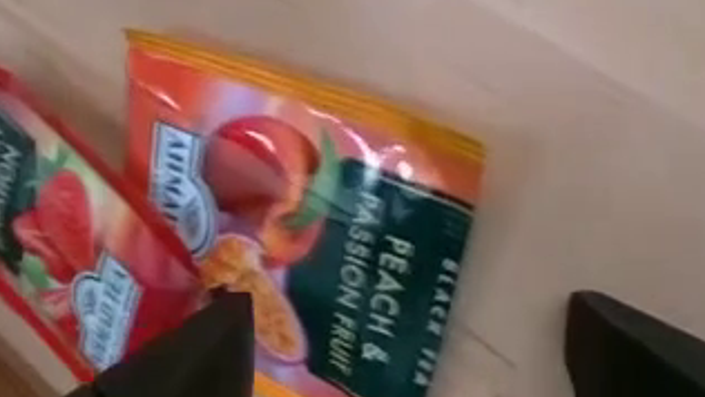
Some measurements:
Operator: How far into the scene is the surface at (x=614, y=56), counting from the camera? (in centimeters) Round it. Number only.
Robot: 9
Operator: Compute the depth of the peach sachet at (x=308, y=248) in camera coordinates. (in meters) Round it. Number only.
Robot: 0.12
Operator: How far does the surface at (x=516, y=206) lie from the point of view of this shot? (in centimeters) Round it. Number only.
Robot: 11
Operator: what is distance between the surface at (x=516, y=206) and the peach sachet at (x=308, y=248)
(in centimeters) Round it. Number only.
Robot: 3
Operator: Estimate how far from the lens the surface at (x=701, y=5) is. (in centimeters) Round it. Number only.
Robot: 9
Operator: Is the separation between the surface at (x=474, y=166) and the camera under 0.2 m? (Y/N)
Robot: Y
